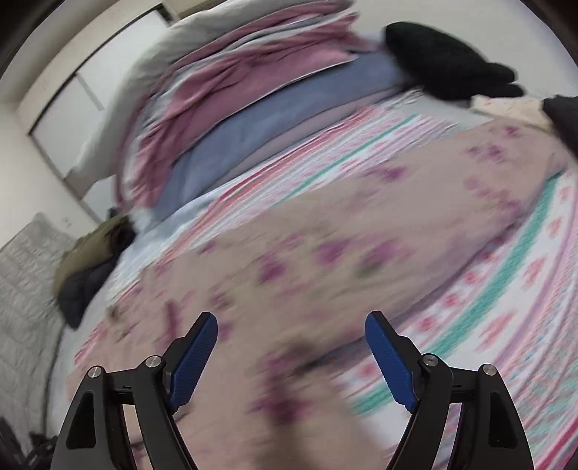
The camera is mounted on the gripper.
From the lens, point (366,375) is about 14.9 cm away.
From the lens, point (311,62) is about 44.8 cm away.
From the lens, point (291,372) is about 14.3 cm away.
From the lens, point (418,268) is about 14.8 cm away.
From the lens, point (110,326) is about 33.4 cm away.
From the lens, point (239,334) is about 18.4 cm away.
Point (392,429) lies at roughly 10.7 cm from the camera.
